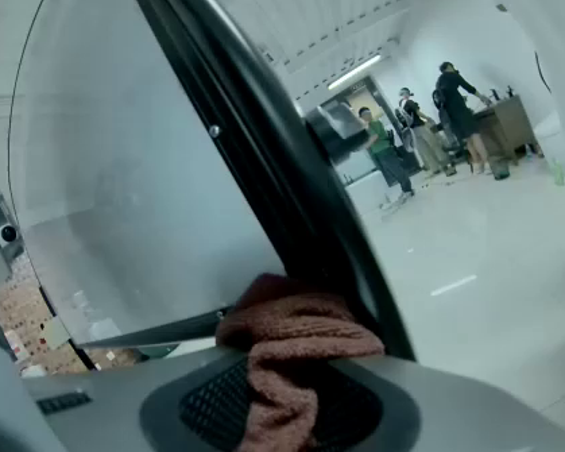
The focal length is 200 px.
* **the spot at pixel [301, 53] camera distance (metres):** 2.67
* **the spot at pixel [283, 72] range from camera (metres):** 2.76
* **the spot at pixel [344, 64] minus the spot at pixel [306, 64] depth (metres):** 0.72
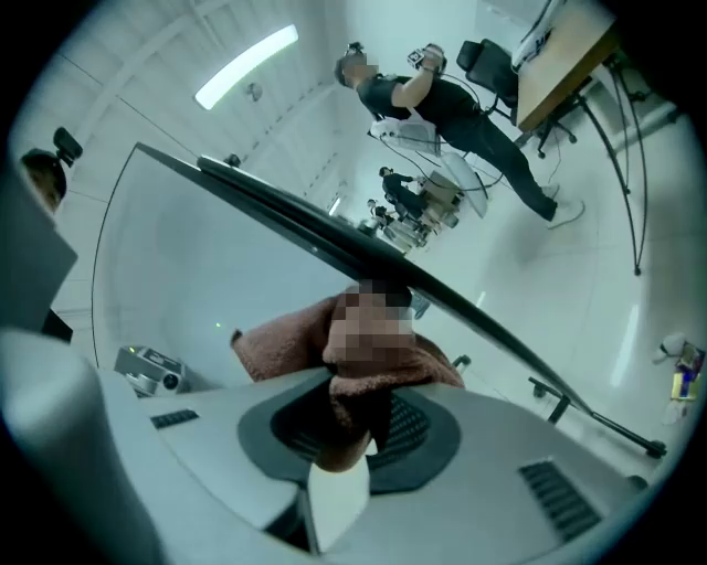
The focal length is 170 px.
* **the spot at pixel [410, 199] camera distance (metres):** 2.71
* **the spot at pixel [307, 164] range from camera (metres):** 2.77
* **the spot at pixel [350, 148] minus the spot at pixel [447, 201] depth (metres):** 0.53
